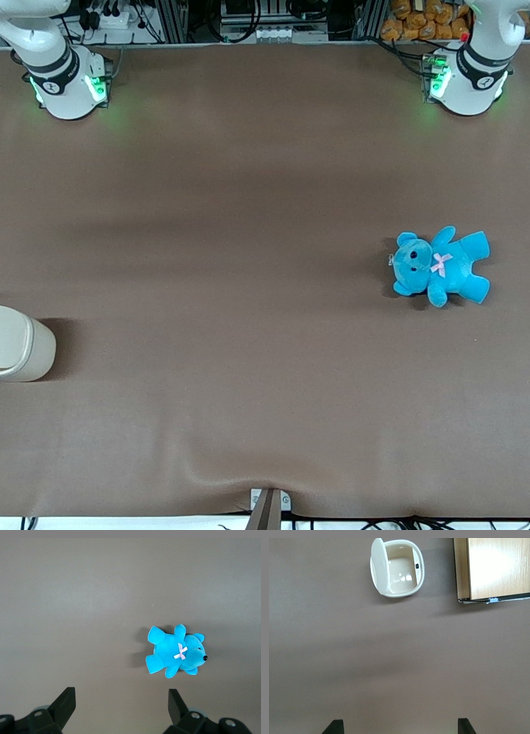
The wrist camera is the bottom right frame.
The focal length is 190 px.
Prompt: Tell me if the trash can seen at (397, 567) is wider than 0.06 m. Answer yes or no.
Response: Yes.

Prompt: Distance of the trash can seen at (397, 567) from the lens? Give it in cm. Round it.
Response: 59 cm.

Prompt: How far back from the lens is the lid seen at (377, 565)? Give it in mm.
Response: 447 mm.

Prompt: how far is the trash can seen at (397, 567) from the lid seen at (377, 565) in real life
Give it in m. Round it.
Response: 0.16 m.

